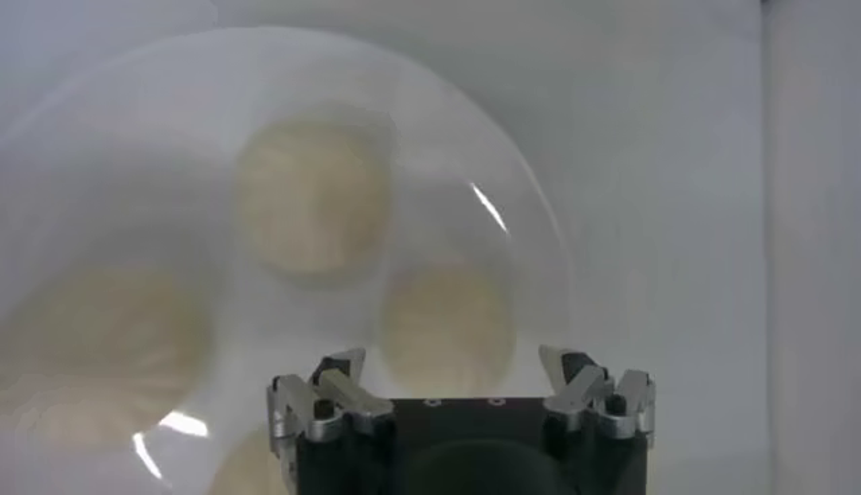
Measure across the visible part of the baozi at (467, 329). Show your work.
Physical span: about 8.4 cm
Edge pixels: (382, 334), (515, 327)
Span in pixels = sqrt((515 - 382)^2 + (334 - 327)^2) = 133 px
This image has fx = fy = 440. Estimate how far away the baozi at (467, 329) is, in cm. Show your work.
Depth = focal length * physical span / span in pixels = 440 * 8.4 / 133 = 27.8 cm
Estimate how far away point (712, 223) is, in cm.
34.2
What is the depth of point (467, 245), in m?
0.27
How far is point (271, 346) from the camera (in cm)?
23.7
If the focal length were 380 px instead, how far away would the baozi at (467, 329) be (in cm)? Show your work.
Depth = focal length * physical span / span in pixels = 380 * 8.4 / 133 = 24.0 cm
